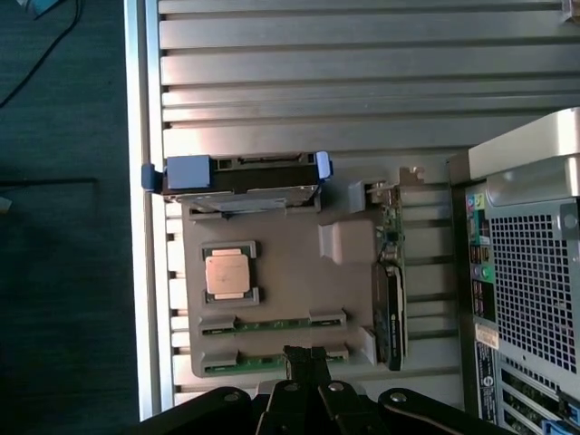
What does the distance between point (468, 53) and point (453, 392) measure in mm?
372

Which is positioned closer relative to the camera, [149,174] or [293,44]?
[149,174]

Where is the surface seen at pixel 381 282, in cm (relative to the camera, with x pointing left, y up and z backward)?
(-8.2, -5.3, -31.3)

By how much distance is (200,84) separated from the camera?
386 mm

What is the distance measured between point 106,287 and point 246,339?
3.319 feet

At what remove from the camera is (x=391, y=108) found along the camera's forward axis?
0.391 m

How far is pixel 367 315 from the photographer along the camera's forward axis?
1.216 ft

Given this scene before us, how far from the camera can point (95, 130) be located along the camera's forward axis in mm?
1227

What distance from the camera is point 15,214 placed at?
1207mm

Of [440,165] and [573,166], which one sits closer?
[573,166]

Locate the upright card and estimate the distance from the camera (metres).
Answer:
(391, 271), 0.307 metres

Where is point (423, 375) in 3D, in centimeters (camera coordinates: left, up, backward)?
(-14.4, -16.5, -37.8)

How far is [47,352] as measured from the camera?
1.183 metres

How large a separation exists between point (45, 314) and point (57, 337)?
86mm

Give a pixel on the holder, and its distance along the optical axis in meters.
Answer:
(290, 290), 0.370 meters

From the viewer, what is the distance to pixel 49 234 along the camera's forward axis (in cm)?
120.4

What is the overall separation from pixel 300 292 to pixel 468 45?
0.332 m

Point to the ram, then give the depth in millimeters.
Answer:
(250, 364), 351 millimeters

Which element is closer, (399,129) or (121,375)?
(399,129)

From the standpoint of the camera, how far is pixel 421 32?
0.395m
